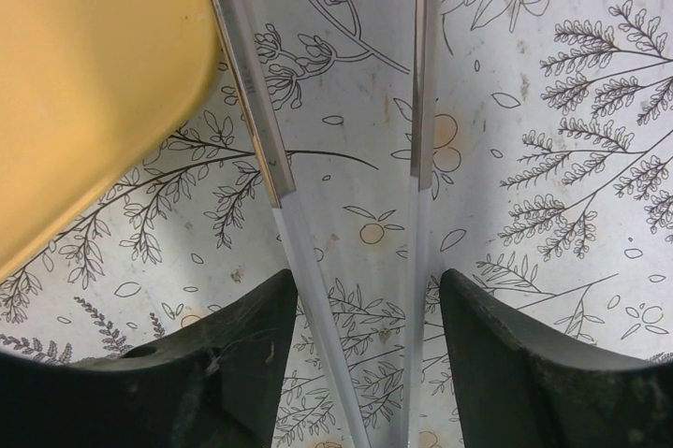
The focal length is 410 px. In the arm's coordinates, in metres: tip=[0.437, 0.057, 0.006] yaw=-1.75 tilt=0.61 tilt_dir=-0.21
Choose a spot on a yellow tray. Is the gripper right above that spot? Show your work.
Yellow tray: at (92, 70)
Spot straight below the gripper: (367, 276)
Error right in the picture ≈ -0.086 m
Error up in the picture ≈ 0.073 m
Picture right, in the arm's axes = (cos(yaw), sin(yaw)) = (cos(-1.75), sin(-1.75)) = (-0.178, -0.984)
Picture up, in the arm's axes = (-sin(yaw), cos(yaw)) = (0.984, -0.178)
Move = error right * picture right + error up * picture up = -0.086 * (-0.178, -0.984) + 0.073 * (0.984, -0.178) = (0.087, 0.072) m
Goal = tip + move = (0.437, 0.057) + (0.087, 0.072) = (0.524, 0.129) m
Length of the move = sqrt(0.087^2 + 0.072^2) = 0.113 m
Lined up (within 0.02 m)? 0.113 >= 0.02, so no
